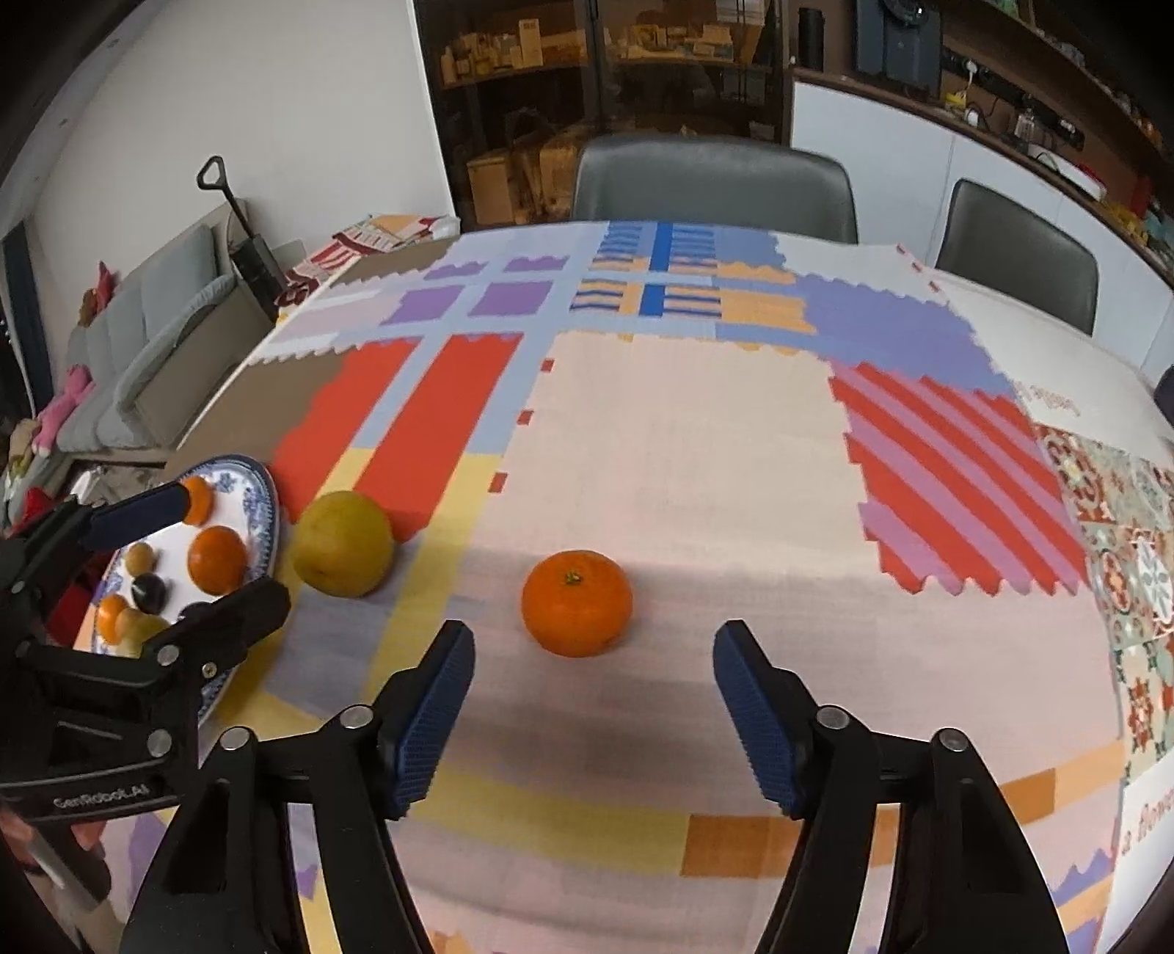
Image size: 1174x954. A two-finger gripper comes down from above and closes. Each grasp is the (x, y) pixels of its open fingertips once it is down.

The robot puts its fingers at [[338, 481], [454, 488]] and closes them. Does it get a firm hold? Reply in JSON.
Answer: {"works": false, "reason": "misses"}

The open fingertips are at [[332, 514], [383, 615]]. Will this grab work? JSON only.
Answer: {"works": true}

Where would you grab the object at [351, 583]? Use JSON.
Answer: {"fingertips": [[302, 611], [405, 506]]}

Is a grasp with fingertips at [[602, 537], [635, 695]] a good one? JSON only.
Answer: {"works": true}

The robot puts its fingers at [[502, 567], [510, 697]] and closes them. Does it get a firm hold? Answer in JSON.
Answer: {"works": false, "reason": "slips"}

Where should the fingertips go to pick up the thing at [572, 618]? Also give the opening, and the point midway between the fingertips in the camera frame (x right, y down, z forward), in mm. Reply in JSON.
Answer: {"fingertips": [[503, 636], [657, 595]], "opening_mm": 63, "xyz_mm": [-5, 44, 174]}

